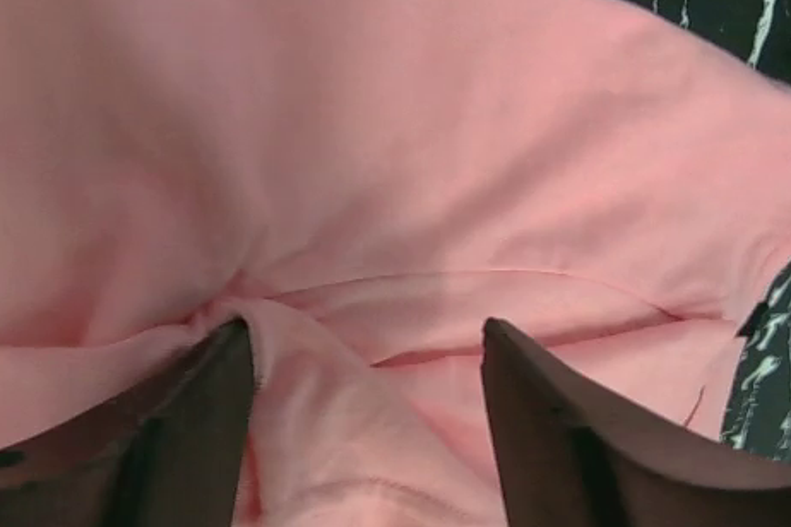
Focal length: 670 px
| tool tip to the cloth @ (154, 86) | 6.7 centimetres |
